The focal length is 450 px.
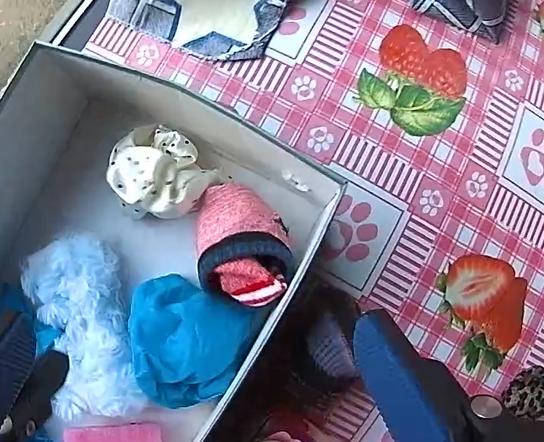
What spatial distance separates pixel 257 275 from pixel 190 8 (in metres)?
0.215

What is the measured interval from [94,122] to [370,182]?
21.0 centimetres

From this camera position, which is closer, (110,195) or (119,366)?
(119,366)

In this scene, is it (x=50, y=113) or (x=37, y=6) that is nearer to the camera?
(x=50, y=113)

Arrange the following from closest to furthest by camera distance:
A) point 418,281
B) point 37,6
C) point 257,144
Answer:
point 257,144 < point 418,281 < point 37,6

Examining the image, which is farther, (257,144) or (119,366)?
(119,366)

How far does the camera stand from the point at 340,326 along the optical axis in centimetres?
25.0

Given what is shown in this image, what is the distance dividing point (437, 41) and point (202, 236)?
237 millimetres

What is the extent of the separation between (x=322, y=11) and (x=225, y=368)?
26.9 centimetres

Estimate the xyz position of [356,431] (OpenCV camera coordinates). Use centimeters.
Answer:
(6.5, 15.1, 29.7)

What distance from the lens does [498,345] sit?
30.0 cm

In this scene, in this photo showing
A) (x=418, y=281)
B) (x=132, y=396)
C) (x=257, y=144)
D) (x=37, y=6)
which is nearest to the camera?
(x=257, y=144)

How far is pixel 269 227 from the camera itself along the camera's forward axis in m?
0.263

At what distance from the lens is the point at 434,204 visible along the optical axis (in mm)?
311

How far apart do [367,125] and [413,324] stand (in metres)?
0.144

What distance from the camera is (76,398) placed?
26.3cm

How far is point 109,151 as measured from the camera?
315mm

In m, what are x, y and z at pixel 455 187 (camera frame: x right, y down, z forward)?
(0.136, -0.022, 0.312)

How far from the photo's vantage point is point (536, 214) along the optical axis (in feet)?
1.010

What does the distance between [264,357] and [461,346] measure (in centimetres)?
14.6

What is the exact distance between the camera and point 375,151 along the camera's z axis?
0.315 meters

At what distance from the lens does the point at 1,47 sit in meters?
0.760

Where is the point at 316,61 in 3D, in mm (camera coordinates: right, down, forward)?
(36, -117, 319)
